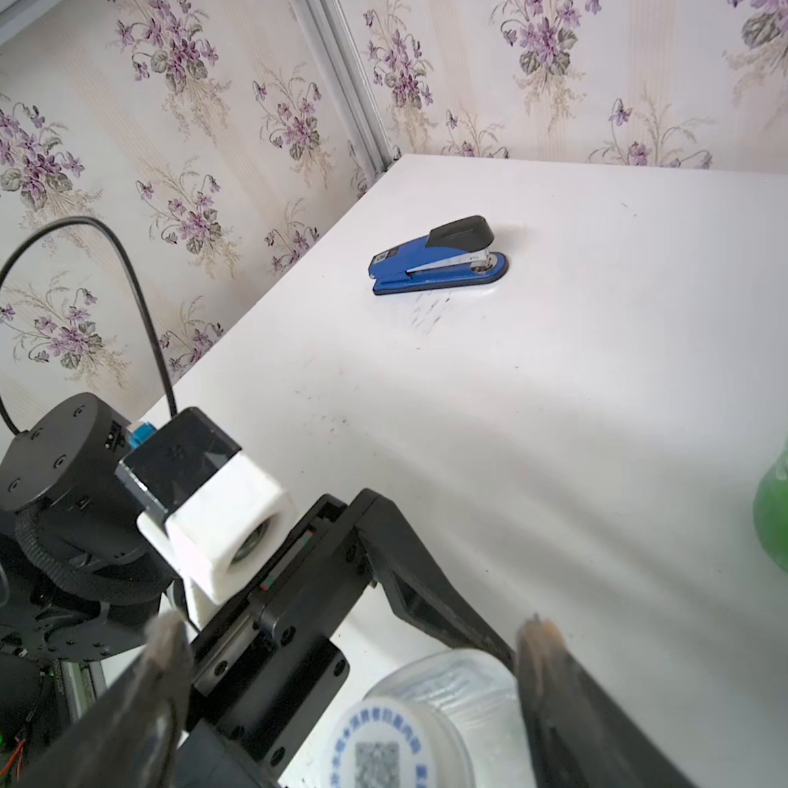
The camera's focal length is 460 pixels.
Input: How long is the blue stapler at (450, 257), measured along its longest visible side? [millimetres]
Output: Best guess, 137 mm.
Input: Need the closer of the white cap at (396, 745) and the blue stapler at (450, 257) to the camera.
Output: Should be the white cap.
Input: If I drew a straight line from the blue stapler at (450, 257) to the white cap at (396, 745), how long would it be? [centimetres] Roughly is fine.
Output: The distance is about 44 cm.
